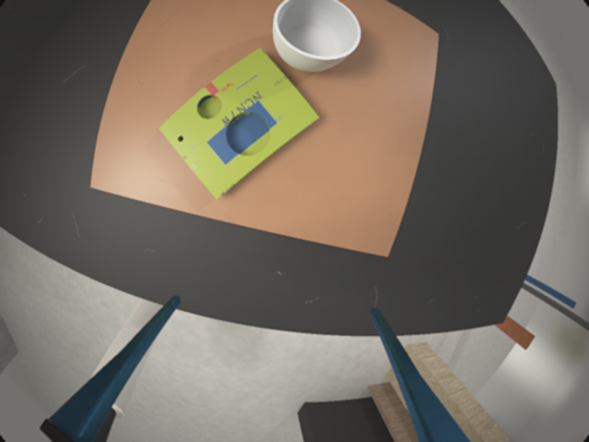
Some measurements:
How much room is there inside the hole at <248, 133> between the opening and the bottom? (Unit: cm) 1
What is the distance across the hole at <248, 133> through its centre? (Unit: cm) 3
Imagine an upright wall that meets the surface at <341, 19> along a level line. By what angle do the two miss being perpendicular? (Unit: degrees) 86
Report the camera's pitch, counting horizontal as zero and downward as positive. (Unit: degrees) 73
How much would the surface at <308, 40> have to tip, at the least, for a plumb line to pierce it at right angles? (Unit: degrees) 0
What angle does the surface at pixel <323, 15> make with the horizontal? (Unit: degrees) 81
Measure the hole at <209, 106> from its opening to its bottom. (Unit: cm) 1
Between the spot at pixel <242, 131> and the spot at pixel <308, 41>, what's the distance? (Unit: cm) 10
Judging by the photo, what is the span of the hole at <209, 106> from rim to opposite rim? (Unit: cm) 2
